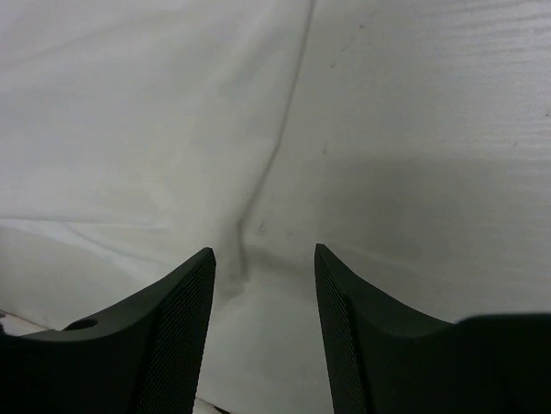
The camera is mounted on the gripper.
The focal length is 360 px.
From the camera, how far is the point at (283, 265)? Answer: Approximately 170 millimetres.
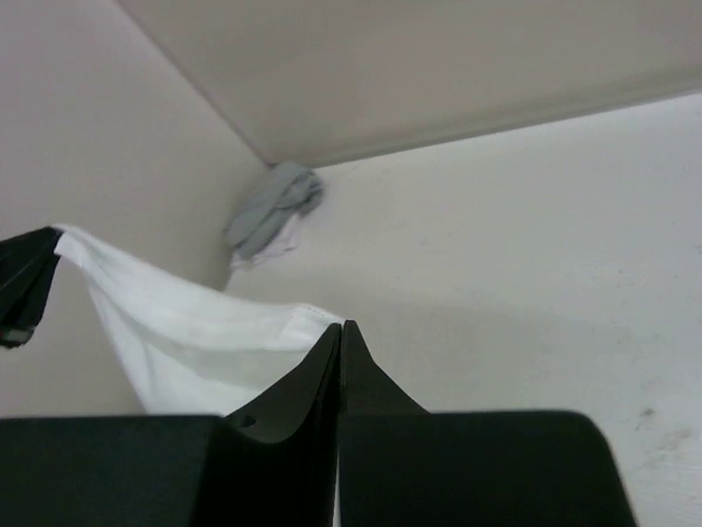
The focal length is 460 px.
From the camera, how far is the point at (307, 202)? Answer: Approximately 905 millimetres.
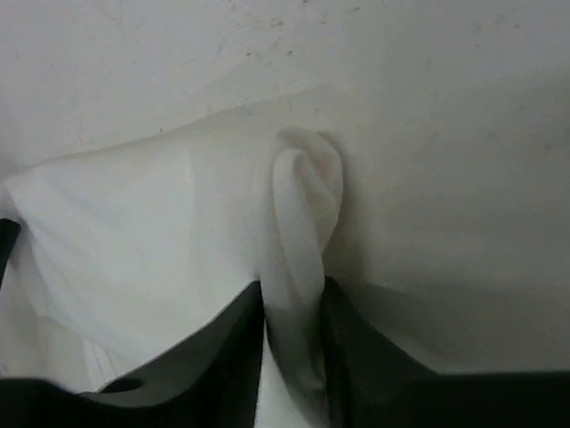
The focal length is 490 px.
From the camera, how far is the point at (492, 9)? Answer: Approximately 96 millimetres.
